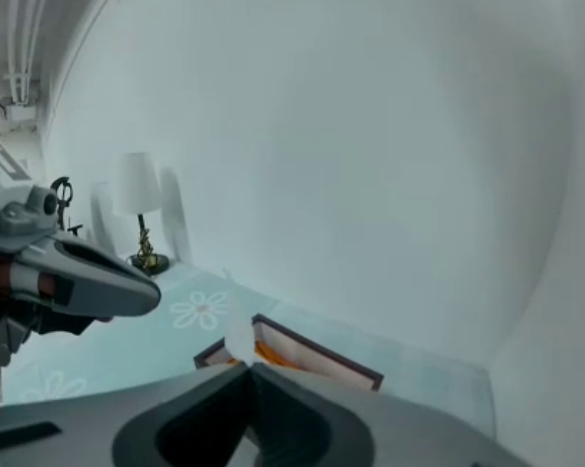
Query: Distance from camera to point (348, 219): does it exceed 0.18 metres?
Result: yep
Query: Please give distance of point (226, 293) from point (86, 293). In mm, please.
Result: The distance is about 446 millimetres.
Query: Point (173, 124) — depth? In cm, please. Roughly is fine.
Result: Close to 54 centimetres.
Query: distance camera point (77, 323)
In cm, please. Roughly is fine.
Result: Approximately 12 centimetres.
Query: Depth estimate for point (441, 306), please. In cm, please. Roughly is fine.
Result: Around 35 centimetres.
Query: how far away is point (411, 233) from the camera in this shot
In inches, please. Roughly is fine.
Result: The camera is 14 inches from point (411, 233).
